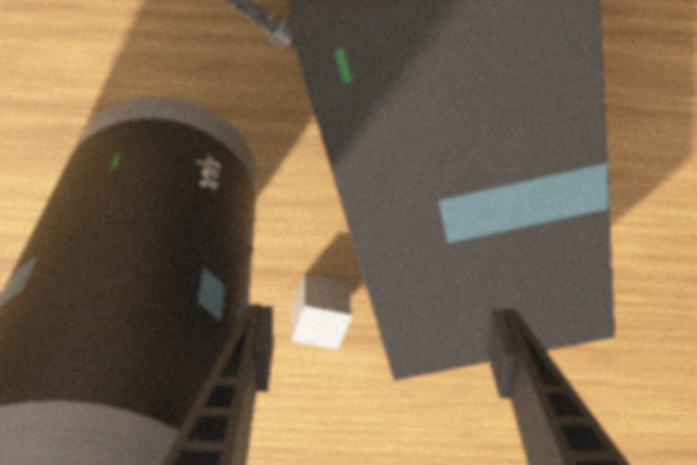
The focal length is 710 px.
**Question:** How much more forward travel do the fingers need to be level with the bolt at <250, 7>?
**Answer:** Approx. 94 mm

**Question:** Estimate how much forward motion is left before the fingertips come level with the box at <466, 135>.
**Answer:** Approx. 65 mm

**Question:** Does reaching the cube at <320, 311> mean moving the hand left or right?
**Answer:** Left

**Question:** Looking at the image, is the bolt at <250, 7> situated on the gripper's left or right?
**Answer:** Left

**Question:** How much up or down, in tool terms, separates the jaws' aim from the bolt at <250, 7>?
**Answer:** 48 mm up

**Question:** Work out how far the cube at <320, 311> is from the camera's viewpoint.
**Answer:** Approx. 272 mm

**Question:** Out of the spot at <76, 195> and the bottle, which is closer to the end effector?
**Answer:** The bottle

